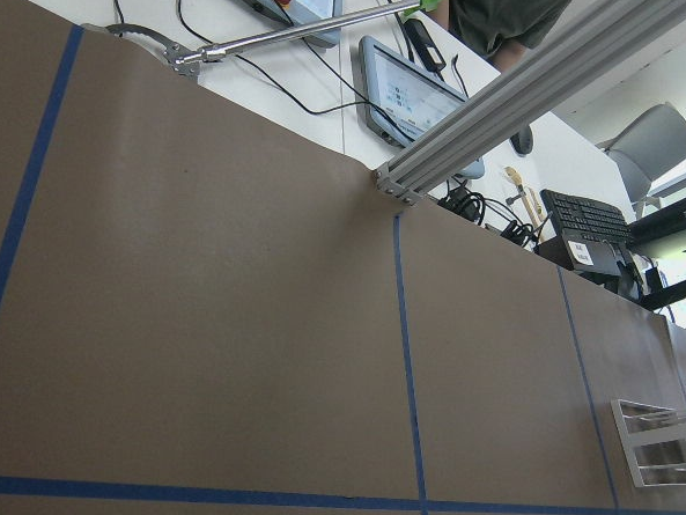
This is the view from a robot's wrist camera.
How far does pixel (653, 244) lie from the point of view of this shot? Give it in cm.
110.6 cm

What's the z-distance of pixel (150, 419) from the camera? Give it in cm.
39.6 cm

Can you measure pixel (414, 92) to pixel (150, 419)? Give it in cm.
82.0 cm

